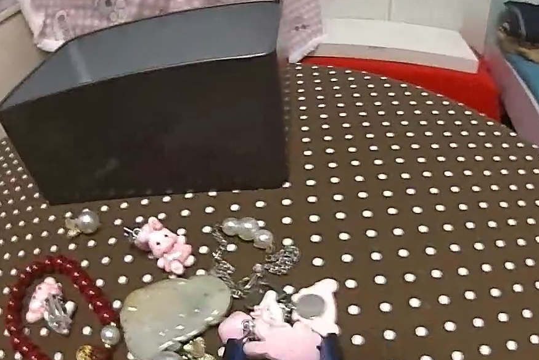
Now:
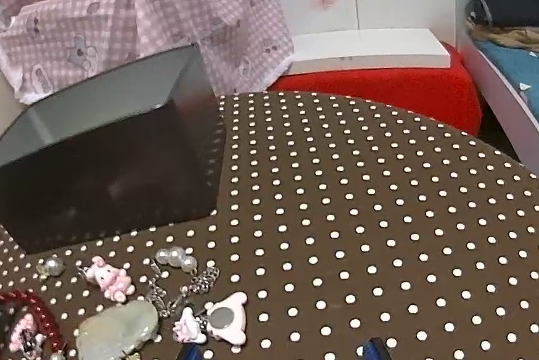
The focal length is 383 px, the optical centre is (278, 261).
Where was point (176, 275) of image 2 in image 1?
[246, 250]
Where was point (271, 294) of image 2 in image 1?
[360, 285]
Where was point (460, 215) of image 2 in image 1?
[538, 227]
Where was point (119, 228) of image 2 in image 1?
[171, 187]
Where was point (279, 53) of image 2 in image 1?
[308, 32]
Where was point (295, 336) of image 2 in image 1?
[389, 334]
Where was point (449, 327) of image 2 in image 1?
[534, 339]
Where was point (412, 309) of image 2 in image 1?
[501, 317]
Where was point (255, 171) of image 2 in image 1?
[330, 147]
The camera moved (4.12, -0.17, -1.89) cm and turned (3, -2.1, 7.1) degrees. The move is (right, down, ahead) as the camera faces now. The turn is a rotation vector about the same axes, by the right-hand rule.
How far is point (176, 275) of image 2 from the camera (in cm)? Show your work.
Same point in image 1: (246, 250)
Lens distortion: small
With the camera's turn undone = (246, 250) rotated by (-3, 2.1, -7.1) degrees = (260, 273)
Disparity in x = 260 - 176 = 84 px
Pixels from centre = 260 - 278 = -18 px
Depth = (focal length * move right - pixels from centre * move ahead) / disparity = (383 * 4.12 - (-18) * (-1.89)) / 84 = (1577.96 - 34.02) / 84 = 1543.94 / 84 = 18.4 cm
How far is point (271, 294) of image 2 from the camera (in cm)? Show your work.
Same point in image 1: (360, 285)
Lens distortion: small
With the camera's turn undone = (360, 285) rotated by (-3, 2.1, -7.1) degrees = (379, 294)
Disparity in x = 379 - 271 = 108 px
Pixels from centre = 379 - 278 = 101 px
Depth = (focal length * move right - pixels from centre * move ahead) / disparity = (383 * 4.12 - 101 * (-1.89)) / 108 = (1577.96 - (-190.89)) / 108 = 1768.85 / 108 = 16.4 cm
